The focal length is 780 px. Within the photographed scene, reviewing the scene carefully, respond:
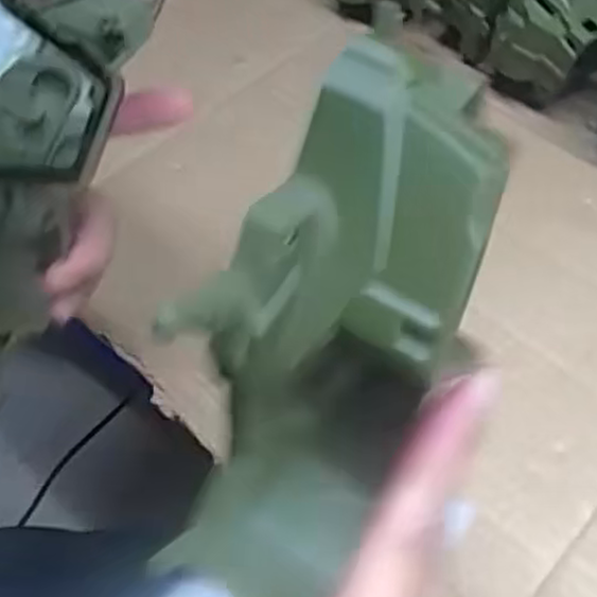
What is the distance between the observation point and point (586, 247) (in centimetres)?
40.6

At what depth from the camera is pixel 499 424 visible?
350mm

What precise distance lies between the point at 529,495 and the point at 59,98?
245 millimetres

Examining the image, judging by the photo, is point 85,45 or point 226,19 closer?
point 85,45

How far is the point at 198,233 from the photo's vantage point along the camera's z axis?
441mm

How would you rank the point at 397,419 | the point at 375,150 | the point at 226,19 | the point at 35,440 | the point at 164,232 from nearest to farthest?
the point at 375,150 → the point at 397,419 → the point at 164,232 → the point at 226,19 → the point at 35,440

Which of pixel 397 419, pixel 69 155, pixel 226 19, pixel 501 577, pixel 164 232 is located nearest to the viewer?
pixel 397 419

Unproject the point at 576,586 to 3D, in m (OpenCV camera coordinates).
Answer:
(0.113, 0.117, 0.308)

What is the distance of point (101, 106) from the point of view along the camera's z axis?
287mm

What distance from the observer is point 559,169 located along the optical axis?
44.1 centimetres

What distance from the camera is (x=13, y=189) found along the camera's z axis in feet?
0.972

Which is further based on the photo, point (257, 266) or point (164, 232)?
point (164, 232)

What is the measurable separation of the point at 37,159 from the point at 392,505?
18.7cm

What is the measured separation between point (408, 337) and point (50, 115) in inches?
7.33

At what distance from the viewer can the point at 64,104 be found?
0.279 metres

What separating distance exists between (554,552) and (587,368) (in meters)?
0.093

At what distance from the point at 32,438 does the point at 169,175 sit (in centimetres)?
75.0

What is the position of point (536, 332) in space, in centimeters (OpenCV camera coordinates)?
(11.9, 1.7, 37.8)

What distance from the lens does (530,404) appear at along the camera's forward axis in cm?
35.6

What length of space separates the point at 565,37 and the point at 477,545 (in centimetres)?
27.7

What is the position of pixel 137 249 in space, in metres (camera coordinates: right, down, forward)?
(-0.091, -0.028, 0.458)

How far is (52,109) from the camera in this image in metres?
0.277
